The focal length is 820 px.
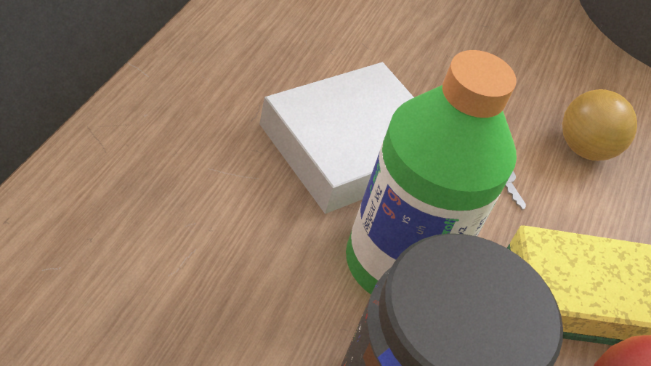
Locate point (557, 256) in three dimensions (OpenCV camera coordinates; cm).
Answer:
(13.0, 4.1, 45.9)

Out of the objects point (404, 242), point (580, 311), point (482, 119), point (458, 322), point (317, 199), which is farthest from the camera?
point (317, 199)

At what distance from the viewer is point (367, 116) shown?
503mm

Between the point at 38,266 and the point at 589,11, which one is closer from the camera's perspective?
the point at 38,266

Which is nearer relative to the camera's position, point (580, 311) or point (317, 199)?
point (580, 311)

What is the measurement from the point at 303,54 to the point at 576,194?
0.678 ft

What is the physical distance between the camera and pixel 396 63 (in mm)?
581

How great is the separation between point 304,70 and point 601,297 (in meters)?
0.243

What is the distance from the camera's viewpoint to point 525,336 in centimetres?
32.6

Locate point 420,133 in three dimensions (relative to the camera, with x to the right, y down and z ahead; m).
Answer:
(0.043, -0.023, 0.374)

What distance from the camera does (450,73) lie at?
0.359m

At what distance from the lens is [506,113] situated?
569 mm

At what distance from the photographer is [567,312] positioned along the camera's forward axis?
0.435 meters

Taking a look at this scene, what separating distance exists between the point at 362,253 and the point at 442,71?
0.655ft

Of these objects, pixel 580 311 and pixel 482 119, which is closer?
pixel 482 119

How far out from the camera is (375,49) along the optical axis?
0.587 meters

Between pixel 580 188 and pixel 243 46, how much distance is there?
0.245 meters

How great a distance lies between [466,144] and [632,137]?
212 mm

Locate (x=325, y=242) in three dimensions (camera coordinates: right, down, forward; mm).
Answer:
(0, 34, 466)

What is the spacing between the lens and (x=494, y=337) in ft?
1.060

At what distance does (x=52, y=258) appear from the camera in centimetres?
42.6

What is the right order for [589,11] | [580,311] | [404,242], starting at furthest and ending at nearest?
[589,11], [580,311], [404,242]

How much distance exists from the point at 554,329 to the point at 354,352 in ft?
0.284
